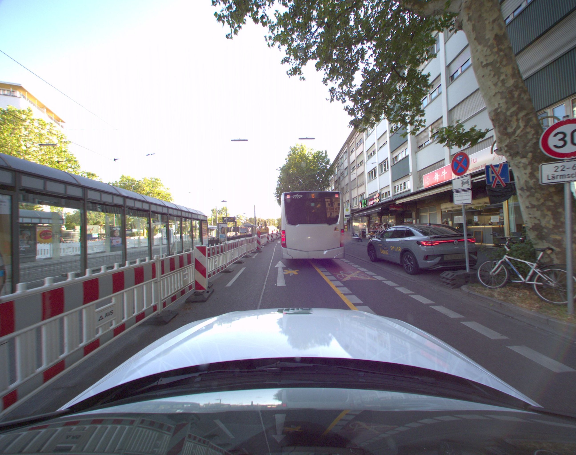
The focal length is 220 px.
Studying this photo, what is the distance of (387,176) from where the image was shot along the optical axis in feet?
73.1

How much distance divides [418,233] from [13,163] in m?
9.62

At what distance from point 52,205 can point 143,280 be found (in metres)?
5.39

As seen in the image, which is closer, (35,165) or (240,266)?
(35,165)

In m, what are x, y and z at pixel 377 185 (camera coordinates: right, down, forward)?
(9.83, -4.59, 24.69)

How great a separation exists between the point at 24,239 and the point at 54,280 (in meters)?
3.27

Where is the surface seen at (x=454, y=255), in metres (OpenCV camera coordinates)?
(4.64, 0.82, 6.15)

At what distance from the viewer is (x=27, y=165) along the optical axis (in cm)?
433

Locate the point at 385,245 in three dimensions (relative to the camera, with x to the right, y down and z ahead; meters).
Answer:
(3.64, 0.74, 8.39)

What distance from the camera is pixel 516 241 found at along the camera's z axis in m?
4.49

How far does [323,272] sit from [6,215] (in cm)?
732

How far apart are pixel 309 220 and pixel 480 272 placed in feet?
16.8

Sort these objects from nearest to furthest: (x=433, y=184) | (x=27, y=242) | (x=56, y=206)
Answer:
(x=27, y=242)
(x=56, y=206)
(x=433, y=184)

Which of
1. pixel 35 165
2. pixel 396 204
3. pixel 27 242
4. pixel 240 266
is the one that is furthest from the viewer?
pixel 396 204

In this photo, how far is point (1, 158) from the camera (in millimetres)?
3861

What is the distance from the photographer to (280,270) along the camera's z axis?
8.09 m

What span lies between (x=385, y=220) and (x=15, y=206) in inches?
999

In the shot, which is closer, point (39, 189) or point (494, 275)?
point (39, 189)

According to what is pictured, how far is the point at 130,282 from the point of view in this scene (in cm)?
307

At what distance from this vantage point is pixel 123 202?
21.9ft

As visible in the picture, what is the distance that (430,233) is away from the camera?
648cm

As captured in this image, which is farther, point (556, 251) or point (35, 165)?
point (35, 165)

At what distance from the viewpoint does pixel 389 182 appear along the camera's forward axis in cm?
2101
